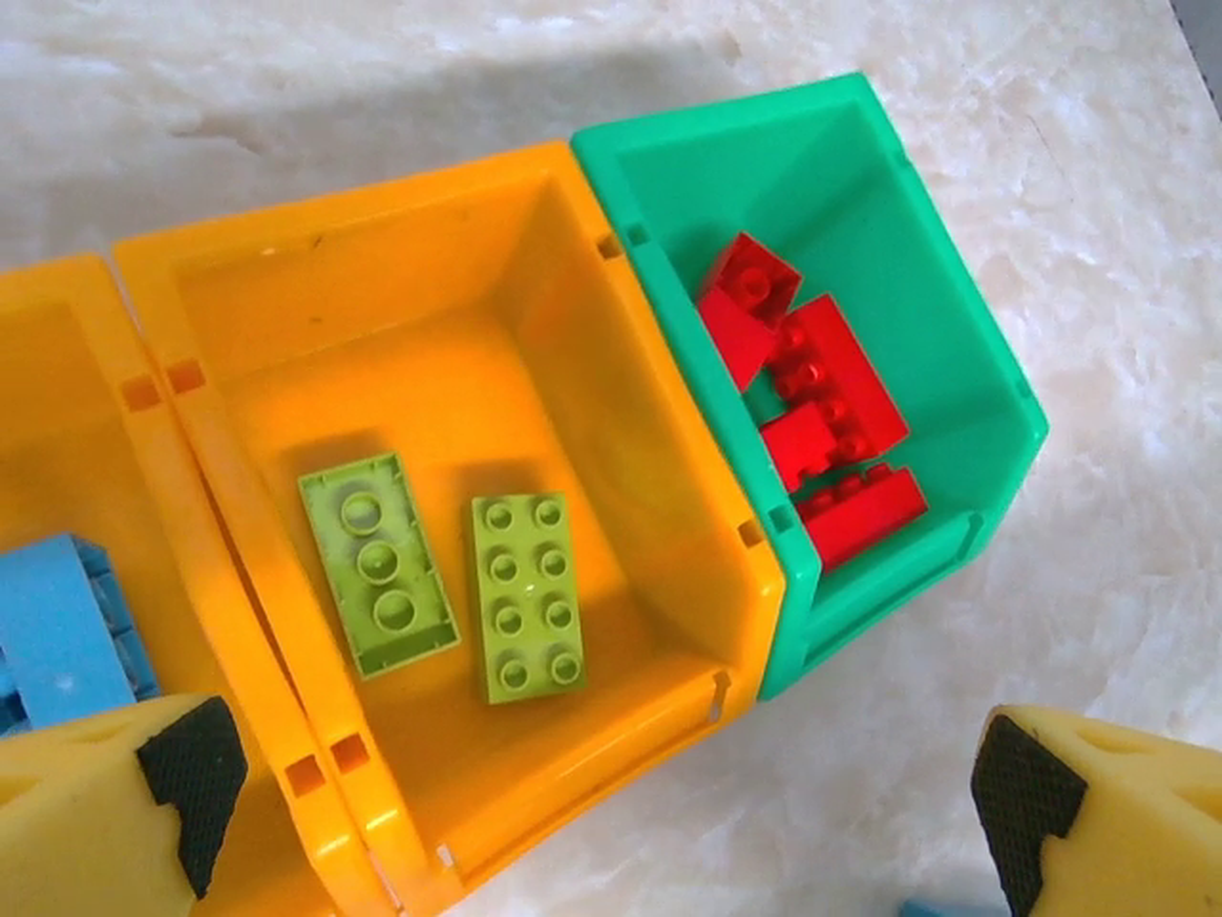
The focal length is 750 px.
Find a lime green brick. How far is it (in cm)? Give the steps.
Location: (392, 602)
Endpoints: (345, 464), (410, 660)
Size in the image = √((410 − 345)² + (660 − 464)²) = 206 px
Real size ≈ 6.4 cm
Depth = focal length × real size ÷ size in the image = 750 × 6.4 ÷ 206 = 23.3 cm
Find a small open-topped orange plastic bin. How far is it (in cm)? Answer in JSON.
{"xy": [451, 319], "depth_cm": 26.9}
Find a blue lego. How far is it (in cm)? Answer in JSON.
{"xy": [73, 660], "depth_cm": 16.3}
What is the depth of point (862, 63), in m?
0.378
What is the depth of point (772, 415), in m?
0.302
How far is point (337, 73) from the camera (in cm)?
27.7
